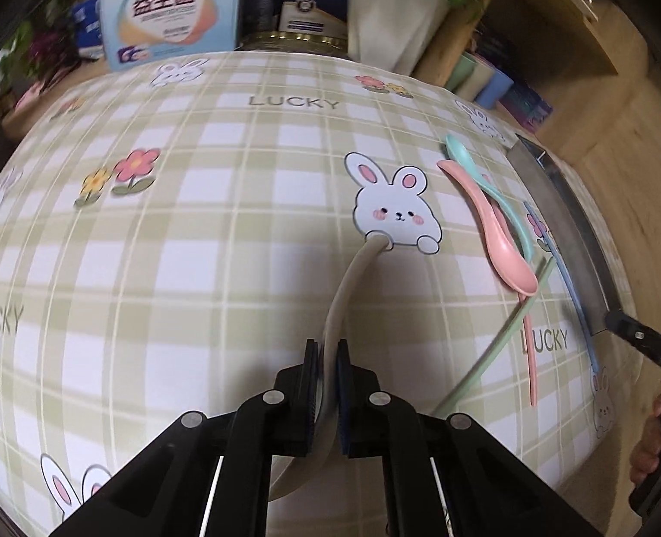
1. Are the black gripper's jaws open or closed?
The jaws are closed around the object between them.
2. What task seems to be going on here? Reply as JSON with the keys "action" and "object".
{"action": "picking up or moving", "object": "beige spoon"}
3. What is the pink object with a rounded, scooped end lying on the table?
It is a pink spoon.
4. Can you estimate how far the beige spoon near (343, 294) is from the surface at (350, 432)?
They're about 3.3 in apart.
